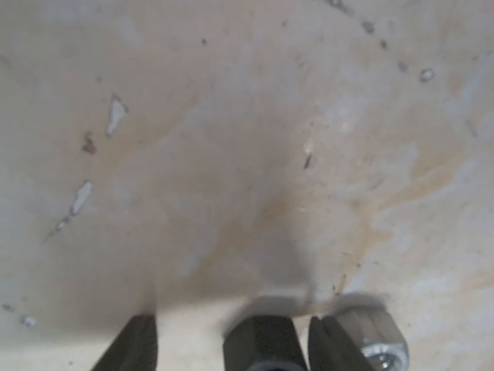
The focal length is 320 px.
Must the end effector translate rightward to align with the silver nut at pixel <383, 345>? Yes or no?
Yes.
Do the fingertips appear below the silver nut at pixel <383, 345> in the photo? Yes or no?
No.
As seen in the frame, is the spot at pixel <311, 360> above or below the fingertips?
The spot at pixel <311, 360> appears below the fingertips in the frame.
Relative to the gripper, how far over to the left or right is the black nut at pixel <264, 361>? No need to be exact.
I'd say 1 centimeter right.
